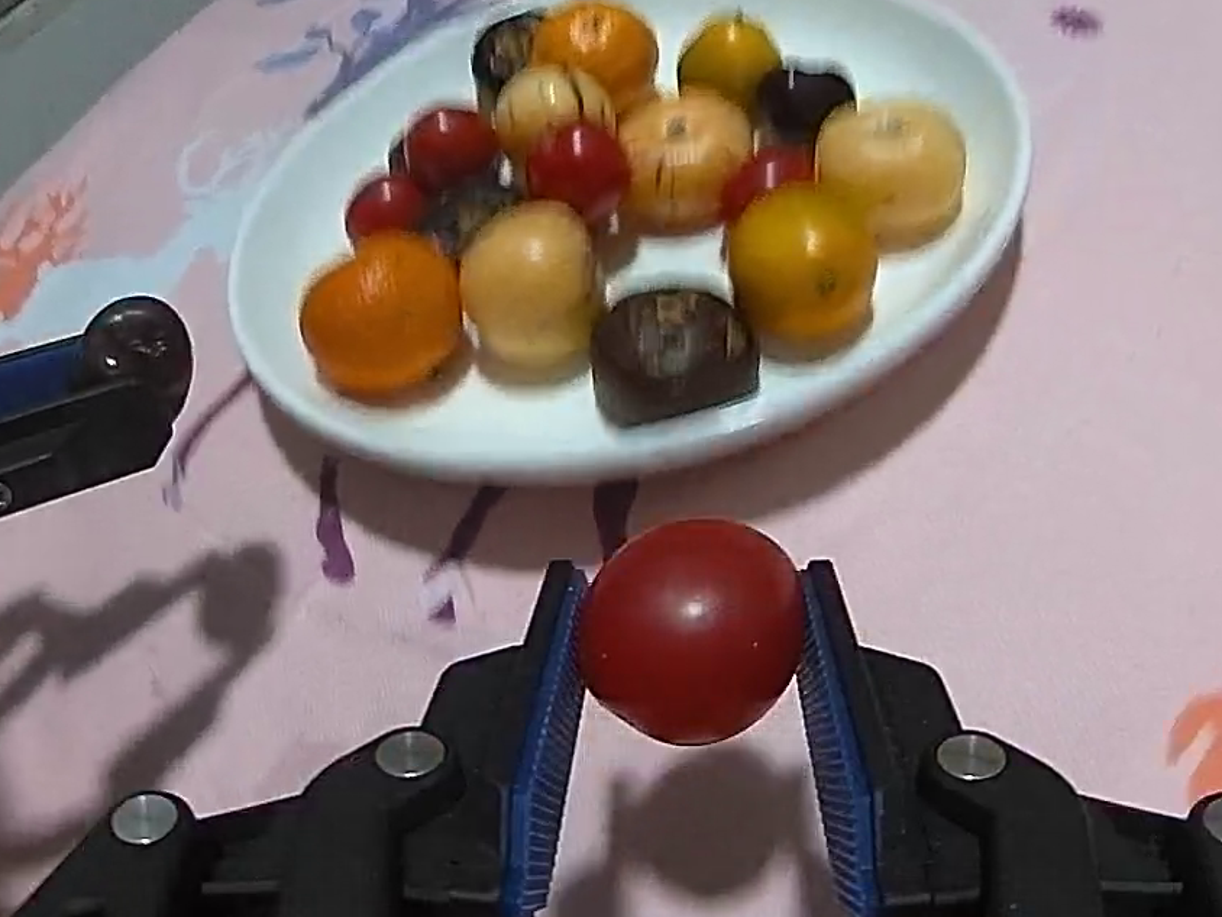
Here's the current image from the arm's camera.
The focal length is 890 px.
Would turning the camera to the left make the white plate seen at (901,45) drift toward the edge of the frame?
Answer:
yes
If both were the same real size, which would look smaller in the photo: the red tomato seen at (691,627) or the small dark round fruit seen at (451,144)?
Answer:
the small dark round fruit
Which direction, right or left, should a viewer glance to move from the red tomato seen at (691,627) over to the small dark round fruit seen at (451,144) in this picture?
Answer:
left
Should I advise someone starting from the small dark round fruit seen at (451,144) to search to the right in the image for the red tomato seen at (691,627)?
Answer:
yes
